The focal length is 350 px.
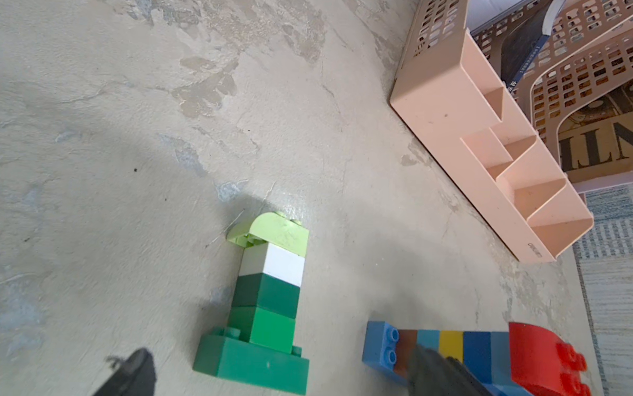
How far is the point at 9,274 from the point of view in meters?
0.16

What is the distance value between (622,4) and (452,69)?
317mm

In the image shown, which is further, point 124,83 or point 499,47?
point 499,47

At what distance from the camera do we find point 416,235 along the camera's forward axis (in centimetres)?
39.5

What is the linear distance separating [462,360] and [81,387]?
23.4 cm

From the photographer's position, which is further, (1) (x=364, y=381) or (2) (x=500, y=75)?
(2) (x=500, y=75)

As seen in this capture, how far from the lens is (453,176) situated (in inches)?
18.40

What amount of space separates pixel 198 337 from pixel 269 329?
1.73 inches

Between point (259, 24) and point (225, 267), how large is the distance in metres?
0.21

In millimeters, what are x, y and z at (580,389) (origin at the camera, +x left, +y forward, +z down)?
(-149, 224, 100)

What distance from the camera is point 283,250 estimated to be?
23.3 cm

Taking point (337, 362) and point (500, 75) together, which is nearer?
point (337, 362)

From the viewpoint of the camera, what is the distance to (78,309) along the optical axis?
17.8cm

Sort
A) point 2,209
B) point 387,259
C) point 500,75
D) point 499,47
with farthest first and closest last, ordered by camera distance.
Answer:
point 499,47 → point 500,75 → point 387,259 → point 2,209

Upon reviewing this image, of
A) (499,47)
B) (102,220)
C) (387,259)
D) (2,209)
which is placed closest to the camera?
(2,209)

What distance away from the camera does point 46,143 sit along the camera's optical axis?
182mm

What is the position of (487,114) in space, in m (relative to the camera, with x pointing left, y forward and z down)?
(-0.178, 0.382, -0.084)

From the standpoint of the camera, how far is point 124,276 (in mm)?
196

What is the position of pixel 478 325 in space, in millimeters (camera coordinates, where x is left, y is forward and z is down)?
(-182, 433, 133)

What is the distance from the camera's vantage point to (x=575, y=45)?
0.50m

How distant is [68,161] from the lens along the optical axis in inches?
7.38

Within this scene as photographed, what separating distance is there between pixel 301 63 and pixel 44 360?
0.936 feet

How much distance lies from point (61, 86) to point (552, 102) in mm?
665
